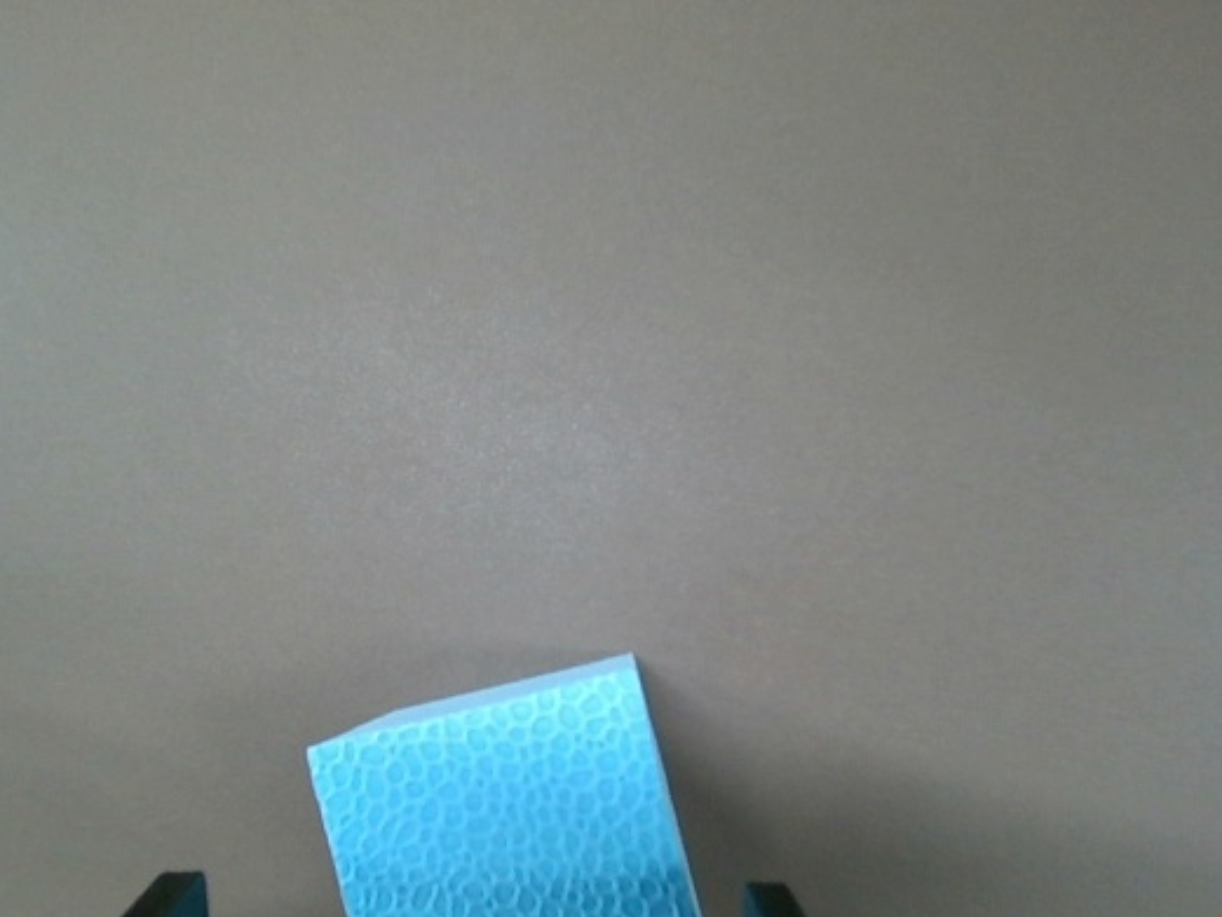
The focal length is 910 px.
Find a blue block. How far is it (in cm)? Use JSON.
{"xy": [503, 826], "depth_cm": 16.0}
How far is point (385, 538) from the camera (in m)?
0.22
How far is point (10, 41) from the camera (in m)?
0.23
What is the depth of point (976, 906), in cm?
20.4
